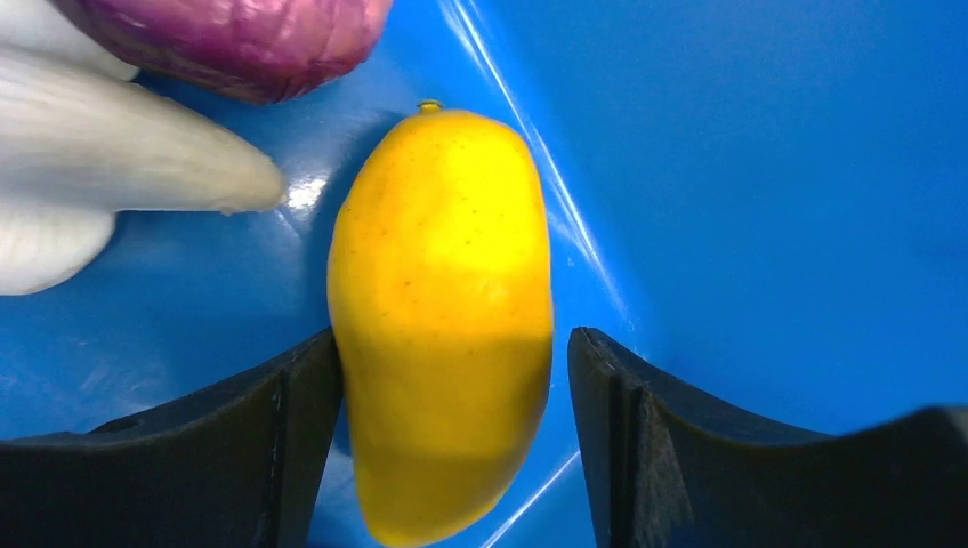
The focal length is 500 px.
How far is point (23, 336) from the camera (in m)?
0.122
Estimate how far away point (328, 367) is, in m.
0.130
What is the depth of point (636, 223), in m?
0.176
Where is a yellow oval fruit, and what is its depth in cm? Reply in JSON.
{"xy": [438, 284], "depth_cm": 11.1}
